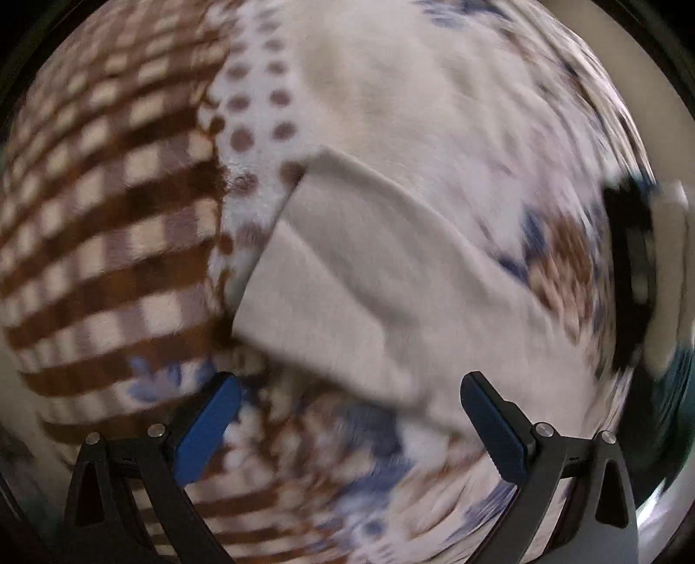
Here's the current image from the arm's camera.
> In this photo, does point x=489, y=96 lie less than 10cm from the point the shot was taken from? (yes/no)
No.
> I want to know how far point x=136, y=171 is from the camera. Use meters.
Maybe 0.09m.
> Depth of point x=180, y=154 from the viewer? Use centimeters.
10cm from the camera.
